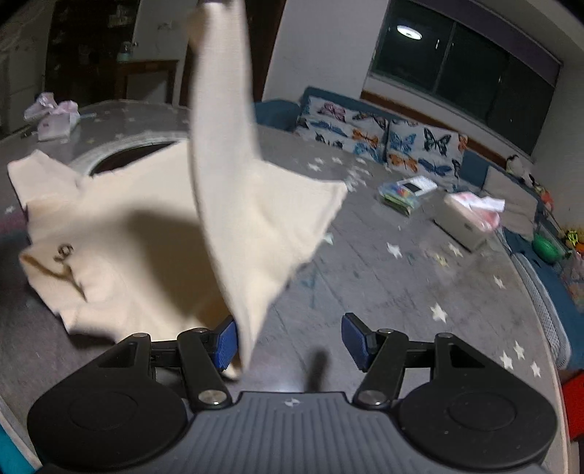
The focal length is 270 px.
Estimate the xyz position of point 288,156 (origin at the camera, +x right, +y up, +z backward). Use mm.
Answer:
(-5, 172, -468)

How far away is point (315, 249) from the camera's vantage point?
269 mm

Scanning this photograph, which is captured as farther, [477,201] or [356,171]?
[356,171]

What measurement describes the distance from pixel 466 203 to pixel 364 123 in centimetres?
162.4

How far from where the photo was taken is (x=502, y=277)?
33.1 cm

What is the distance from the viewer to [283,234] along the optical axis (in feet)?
0.863

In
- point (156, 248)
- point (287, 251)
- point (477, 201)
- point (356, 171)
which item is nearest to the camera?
point (156, 248)

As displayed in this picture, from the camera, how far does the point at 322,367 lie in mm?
170

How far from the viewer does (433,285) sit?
270 millimetres

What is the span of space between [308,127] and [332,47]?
0.790m

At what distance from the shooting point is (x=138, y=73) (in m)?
1.618

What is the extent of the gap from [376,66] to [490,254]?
2620 mm

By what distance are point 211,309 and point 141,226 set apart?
11.8 centimetres

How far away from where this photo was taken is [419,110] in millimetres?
2064

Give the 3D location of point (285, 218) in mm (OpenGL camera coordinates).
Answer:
(-6, 36, -289)

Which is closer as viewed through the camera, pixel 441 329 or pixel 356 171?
pixel 441 329

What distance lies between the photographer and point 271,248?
238 mm

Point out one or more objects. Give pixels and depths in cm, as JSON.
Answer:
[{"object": "bench", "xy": [402, 292], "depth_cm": 24.9}]
